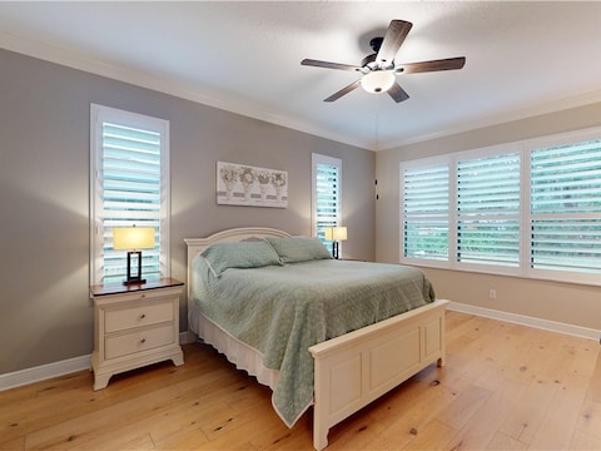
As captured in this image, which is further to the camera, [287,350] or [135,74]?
[135,74]

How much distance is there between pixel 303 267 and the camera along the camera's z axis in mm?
3102

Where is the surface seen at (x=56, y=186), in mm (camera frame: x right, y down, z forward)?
(-2003, -326, 2716)

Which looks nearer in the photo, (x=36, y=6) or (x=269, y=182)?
(x=36, y=6)

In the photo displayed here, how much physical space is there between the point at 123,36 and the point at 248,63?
3.16 ft

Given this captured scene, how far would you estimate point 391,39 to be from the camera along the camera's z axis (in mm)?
1957

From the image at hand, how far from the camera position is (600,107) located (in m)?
3.14

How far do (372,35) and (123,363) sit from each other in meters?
3.18

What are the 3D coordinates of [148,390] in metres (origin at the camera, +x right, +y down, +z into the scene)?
(-1.14, 1.24, 2.43)

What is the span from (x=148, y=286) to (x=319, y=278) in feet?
4.81

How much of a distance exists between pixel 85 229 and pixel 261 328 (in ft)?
6.07

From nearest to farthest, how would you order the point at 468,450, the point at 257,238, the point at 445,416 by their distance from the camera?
the point at 468,450 < the point at 445,416 < the point at 257,238

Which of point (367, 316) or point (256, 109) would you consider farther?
point (256, 109)

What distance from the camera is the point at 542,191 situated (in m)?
3.52

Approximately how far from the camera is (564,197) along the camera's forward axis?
3350mm

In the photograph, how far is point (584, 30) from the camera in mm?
2186

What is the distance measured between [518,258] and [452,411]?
2.55 metres

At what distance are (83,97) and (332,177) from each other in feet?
10.2

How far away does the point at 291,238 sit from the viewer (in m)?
3.72

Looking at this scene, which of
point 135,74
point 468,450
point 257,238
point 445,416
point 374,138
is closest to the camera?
point 468,450

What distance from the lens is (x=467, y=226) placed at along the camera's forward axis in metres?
4.24

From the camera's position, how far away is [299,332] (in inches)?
72.7

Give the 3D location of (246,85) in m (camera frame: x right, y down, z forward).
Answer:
(-0.55, -1.45, 3.28)
